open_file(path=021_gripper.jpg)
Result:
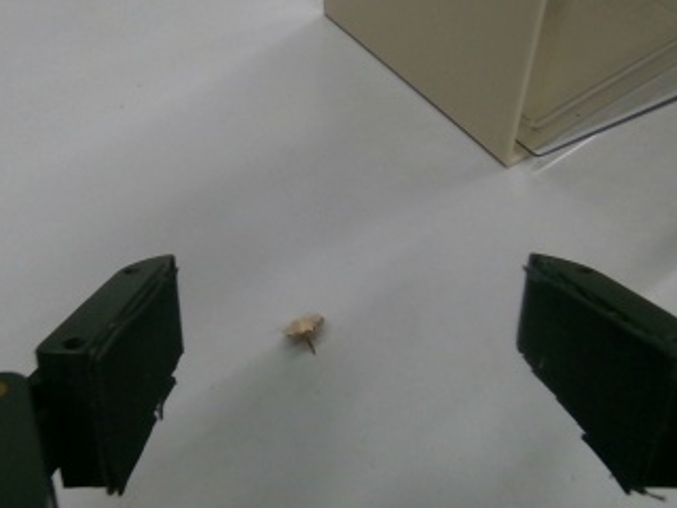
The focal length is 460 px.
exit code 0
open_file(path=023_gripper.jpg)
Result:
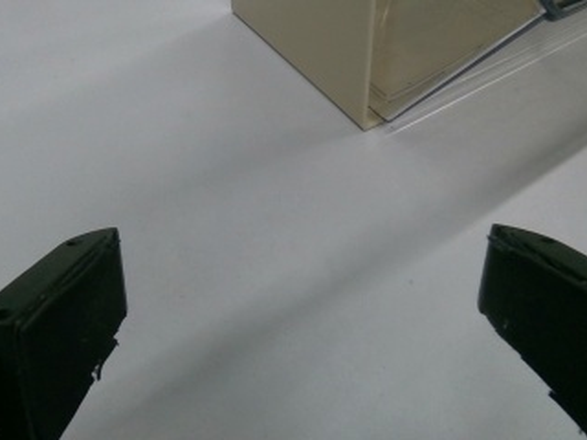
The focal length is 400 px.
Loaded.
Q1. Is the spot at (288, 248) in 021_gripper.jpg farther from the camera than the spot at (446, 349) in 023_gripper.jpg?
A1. yes

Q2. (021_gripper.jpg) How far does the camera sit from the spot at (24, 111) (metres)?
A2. 0.188 metres

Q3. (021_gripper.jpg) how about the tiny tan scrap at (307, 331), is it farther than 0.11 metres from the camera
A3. yes

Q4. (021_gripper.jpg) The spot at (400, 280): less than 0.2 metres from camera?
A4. yes

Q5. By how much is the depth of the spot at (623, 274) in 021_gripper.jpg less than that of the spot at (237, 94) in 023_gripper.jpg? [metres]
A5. 0.038 metres

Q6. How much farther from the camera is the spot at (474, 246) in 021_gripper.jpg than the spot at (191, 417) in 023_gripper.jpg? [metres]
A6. 0.048 metres

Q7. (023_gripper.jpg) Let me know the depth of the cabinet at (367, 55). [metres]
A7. 0.169 metres

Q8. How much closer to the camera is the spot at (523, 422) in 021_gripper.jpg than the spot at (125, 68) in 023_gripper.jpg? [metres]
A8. 0.071 metres

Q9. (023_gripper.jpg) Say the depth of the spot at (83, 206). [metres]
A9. 0.157 metres

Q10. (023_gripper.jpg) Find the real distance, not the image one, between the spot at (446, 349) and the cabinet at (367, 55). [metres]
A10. 0.118 metres

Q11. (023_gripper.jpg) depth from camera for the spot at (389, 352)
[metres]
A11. 0.136 metres

